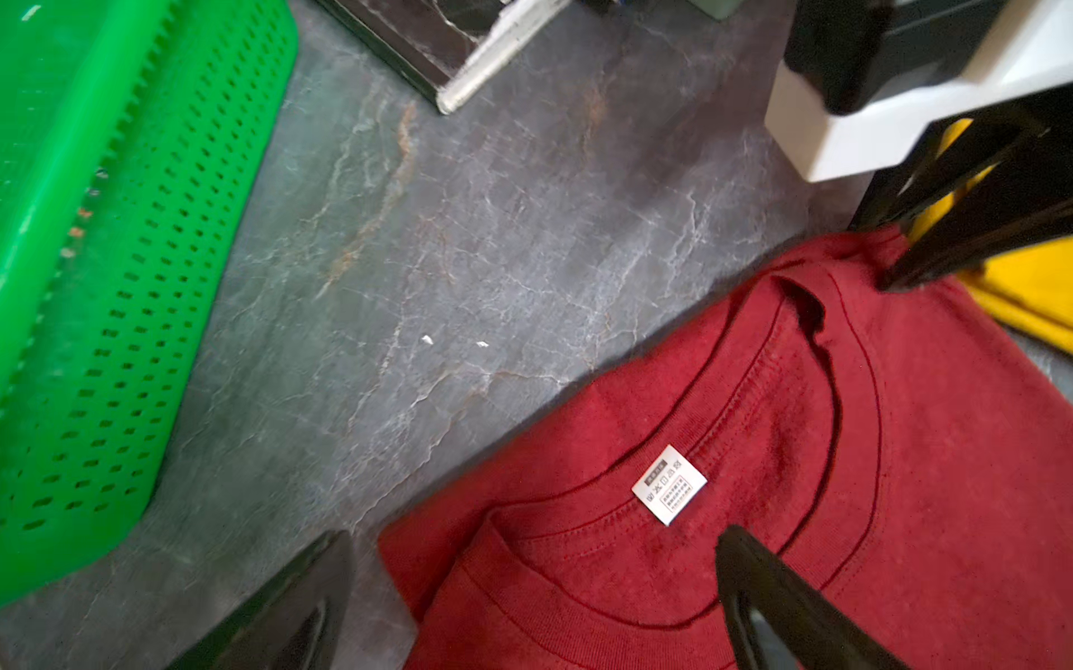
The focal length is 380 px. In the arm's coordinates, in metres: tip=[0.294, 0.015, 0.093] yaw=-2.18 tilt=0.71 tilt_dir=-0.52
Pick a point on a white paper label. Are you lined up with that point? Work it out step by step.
White paper label: pixel (668, 484)
Going straight down, the gripper lands at: (546, 495)
Gap right in the picture ≈ 0.052 m
Gap up in the picture ≈ 0.004 m
Picture right, in the arm's axes = (cos(yaw), sin(yaw)) = (cos(-2.18), sin(-2.18)) = (-0.572, -0.820)
Picture up, in the arm's axes = (-sin(yaw), cos(yaw)) = (0.820, -0.572)
Move = gap right × picture right + gap up × picture up = 0.052 × (-0.572, -0.820) + 0.004 × (0.820, -0.572) = (-0.026, -0.045) m
Goal = tip + move = (0.294, 0.015) + (-0.026, -0.045) = (0.268, -0.030) m
Distance to move = √((-0.026)² + (-0.045)²) = 0.052 m
Lined up (within 0.02 m)? 0.052 ≥ 0.02, so no
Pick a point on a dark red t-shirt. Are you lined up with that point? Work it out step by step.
Dark red t-shirt: pixel (873, 431)
Going straight down, the gripper lands at: (546, 495)
Gap right in the picture ≈ 0.139 m
Gap up in the picture ≈ 0.025 m
Picture right, in the arm's axes = (cos(yaw), sin(yaw)) = (cos(-2.18), sin(-2.18)) = (-0.572, -0.820)
Picture up, in the arm's axes = (-sin(yaw), cos(yaw)) = (0.820, -0.572)
Move = gap right × picture right + gap up × picture up = 0.139 × (-0.572, -0.820) + 0.025 × (0.820, -0.572) = (-0.059, -0.128) m
Goal = tip + move = (0.294, 0.015) + (-0.059, -0.128) = (0.235, -0.113) m
Distance to move = √((-0.059)² + (-0.128)²) = 0.141 m
Lined up (within 0.02 m)? 0.141 ≥ 0.02, so no
